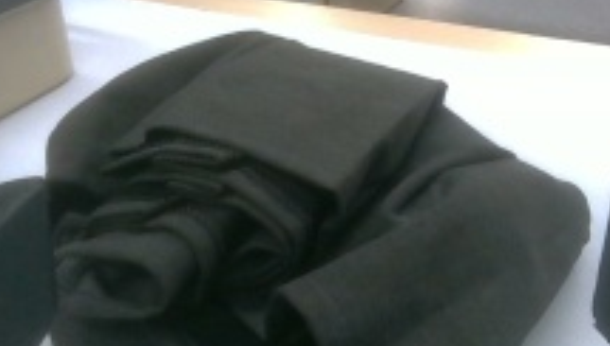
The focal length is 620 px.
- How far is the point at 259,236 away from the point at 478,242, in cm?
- 8.0 cm
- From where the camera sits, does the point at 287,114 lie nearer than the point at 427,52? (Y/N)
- Y
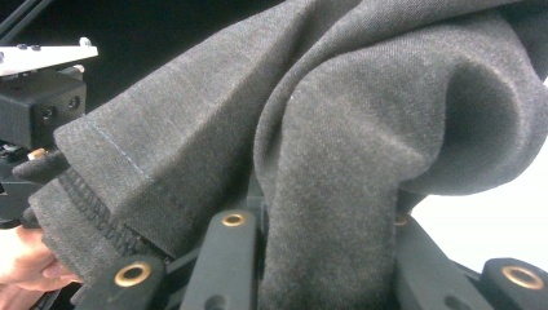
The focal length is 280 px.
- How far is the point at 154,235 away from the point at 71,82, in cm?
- 11.4 cm
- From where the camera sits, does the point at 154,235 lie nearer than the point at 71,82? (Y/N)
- Y
